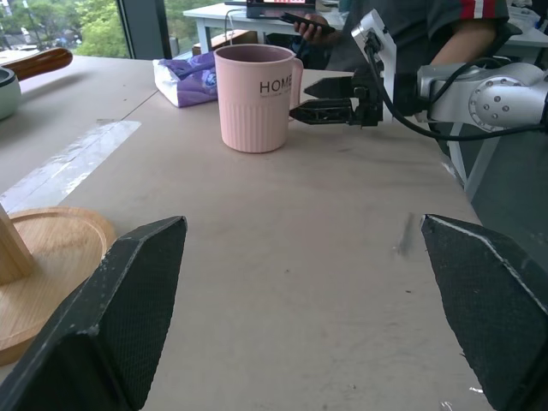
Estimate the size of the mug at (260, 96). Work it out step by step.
Actual size ~ 13.3 cm
Edge pixels: (256, 43), (266, 152)
Size in the image = sqrt((266 - 256)**2 + (152 - 43)**2) = 109 px
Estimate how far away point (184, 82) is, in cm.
47.7
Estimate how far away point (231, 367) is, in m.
0.189
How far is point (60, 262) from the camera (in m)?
0.242
